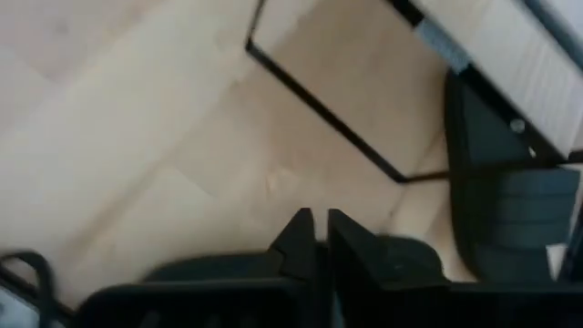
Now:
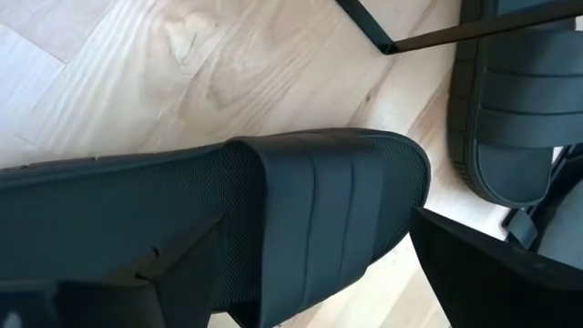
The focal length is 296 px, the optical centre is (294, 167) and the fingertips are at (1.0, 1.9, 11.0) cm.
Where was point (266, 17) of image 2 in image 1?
[323, 166]
